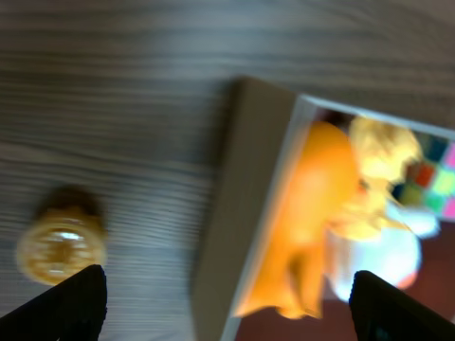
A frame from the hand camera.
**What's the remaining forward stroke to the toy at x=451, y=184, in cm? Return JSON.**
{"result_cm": 11.3}

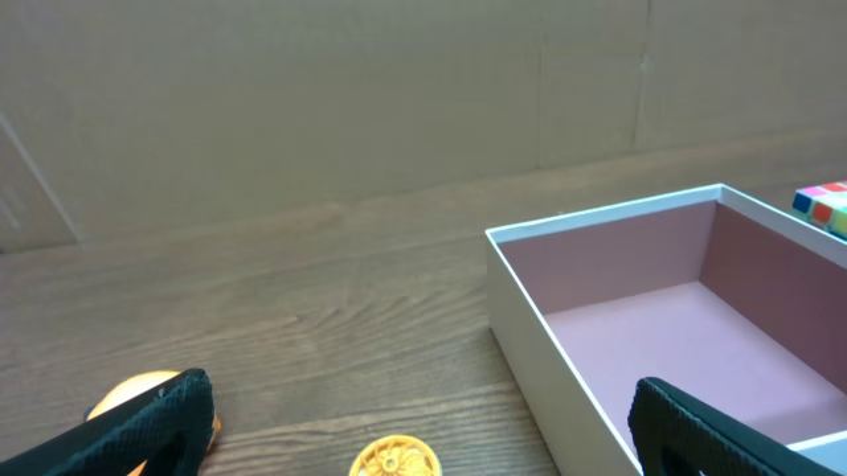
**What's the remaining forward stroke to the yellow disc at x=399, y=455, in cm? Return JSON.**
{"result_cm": 9.1}

